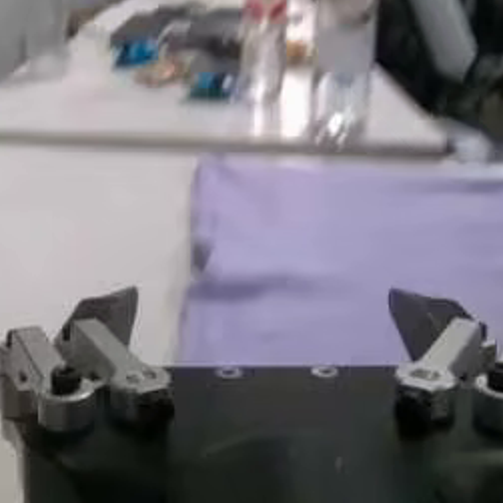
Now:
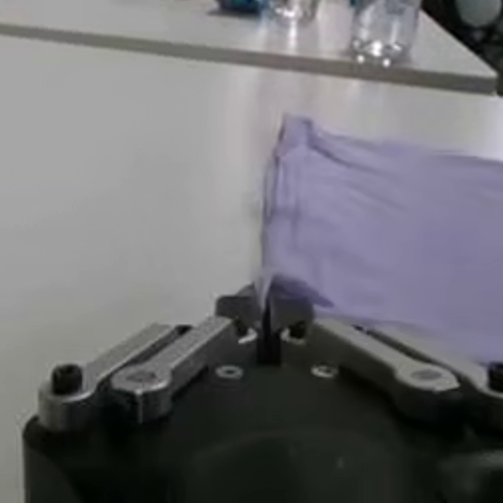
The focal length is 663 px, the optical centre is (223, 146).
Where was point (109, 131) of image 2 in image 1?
[85, 232]
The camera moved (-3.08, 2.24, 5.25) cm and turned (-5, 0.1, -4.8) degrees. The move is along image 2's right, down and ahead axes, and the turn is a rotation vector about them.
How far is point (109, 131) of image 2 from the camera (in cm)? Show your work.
Match in image 1: (85, 232)
Lens distortion: small
Without the rotation = (85, 232) rotated by (5, -0.1, 4.8) degrees = (80, 162)
Shift in y = 162 - 131 = 31 px
Pixels from centre = 162 - 146 = 16 px
Depth = (focal length * move down - pixels from centre * move ahead) / shift = (663 * 2.24 - 16 * 5.25) / 31 = (1485.12 - 84) / 31 = 1401.12 / 31 = 45.2 cm
